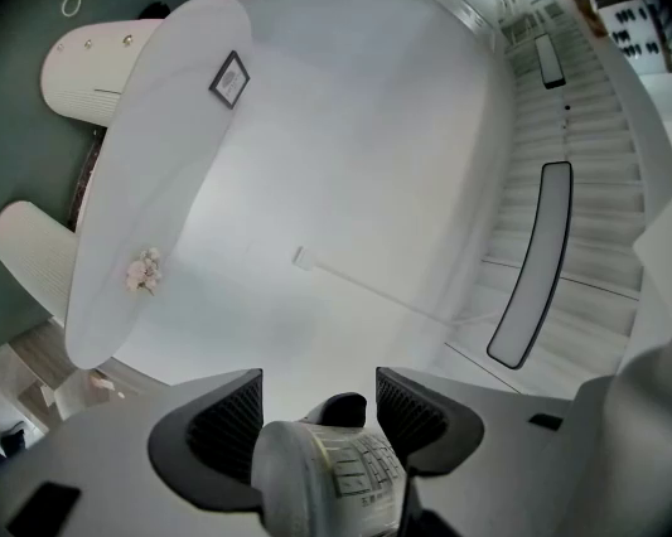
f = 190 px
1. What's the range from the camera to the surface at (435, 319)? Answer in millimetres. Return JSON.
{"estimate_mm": 1226}
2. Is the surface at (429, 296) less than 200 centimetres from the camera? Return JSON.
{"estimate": true}
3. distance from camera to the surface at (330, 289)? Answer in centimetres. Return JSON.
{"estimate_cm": 103.2}
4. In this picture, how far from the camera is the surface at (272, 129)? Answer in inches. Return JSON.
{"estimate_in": 31.7}
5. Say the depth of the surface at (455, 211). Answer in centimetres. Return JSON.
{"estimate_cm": 118.9}
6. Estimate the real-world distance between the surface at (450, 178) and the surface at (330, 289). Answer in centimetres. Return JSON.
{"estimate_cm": 111.5}
